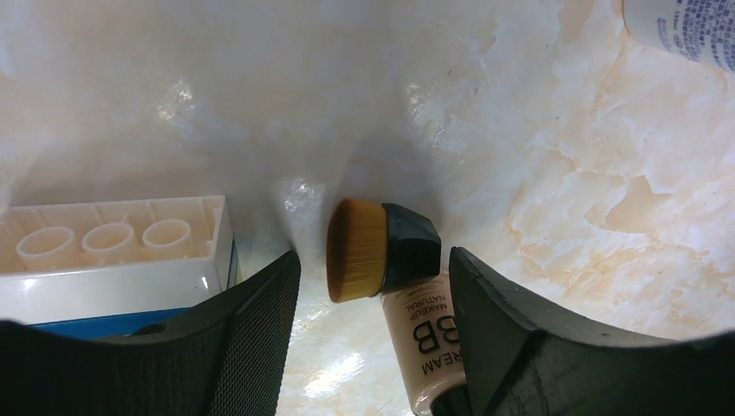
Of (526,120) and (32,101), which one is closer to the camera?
(32,101)

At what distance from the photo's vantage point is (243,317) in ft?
0.280

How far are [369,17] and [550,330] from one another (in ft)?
0.293

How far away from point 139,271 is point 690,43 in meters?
0.161

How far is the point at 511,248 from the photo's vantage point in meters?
0.175

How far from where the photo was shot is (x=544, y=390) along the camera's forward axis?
65 millimetres

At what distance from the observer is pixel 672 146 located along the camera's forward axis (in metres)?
0.157

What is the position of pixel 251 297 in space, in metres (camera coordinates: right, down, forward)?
(-0.031, 0.023, 0.094)

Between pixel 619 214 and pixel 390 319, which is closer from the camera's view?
pixel 390 319

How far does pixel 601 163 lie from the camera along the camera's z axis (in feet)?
0.506

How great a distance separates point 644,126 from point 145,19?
0.174 meters

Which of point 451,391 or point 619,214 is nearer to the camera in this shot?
point 451,391

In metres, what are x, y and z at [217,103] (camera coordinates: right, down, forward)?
(-0.045, -0.030, 0.108)

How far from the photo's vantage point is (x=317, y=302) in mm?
169

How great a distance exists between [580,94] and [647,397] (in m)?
0.114

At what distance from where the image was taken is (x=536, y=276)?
0.633 feet

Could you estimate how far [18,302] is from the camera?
3.81 inches
